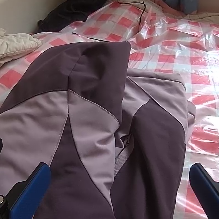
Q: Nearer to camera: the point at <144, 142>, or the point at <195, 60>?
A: point at <144, 142>
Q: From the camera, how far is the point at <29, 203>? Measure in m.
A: 0.071
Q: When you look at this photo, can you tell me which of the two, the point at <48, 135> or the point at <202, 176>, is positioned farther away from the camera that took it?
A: point at <48, 135>
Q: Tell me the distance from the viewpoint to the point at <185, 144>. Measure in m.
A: 0.179
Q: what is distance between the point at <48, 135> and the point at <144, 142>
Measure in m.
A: 0.098
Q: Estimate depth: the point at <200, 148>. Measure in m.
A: 0.266
